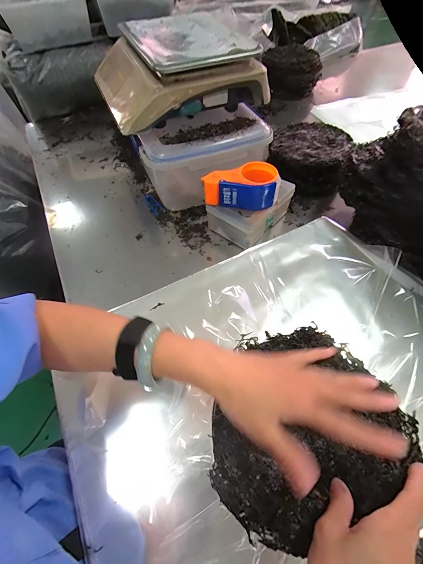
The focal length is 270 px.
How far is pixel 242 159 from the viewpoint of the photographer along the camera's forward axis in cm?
61.7

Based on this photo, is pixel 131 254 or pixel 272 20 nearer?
pixel 131 254

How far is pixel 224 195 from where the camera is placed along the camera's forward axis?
0.560 m

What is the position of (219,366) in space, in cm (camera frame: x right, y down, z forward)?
(0.7, 8.3, 26.6)

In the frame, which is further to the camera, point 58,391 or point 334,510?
point 58,391

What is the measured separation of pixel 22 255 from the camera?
3.057 ft

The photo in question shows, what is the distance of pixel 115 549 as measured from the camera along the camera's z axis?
1.136 ft

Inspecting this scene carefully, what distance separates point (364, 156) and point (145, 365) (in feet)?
1.936

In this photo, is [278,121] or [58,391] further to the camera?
[278,121]

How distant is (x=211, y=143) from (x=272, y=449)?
1.868 ft

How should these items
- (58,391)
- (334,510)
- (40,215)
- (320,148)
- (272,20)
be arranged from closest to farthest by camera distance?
(334,510), (58,391), (320,148), (40,215), (272,20)

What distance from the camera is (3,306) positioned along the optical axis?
266mm

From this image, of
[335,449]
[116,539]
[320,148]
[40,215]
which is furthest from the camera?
[40,215]

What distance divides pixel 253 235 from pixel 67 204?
50.6cm

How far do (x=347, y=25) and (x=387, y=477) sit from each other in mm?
1869

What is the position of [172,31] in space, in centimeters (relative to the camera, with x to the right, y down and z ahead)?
(-10.2, -65.6, 70.6)

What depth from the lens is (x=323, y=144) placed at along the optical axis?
2.287 ft

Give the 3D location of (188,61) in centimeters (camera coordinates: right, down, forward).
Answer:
(-4.5, -43.6, 53.3)

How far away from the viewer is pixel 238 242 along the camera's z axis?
0.618 metres

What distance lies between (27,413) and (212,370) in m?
0.547

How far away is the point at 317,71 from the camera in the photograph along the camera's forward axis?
3.384 ft

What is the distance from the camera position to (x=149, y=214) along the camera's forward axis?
26.96 inches

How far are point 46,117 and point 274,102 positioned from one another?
2.779 ft
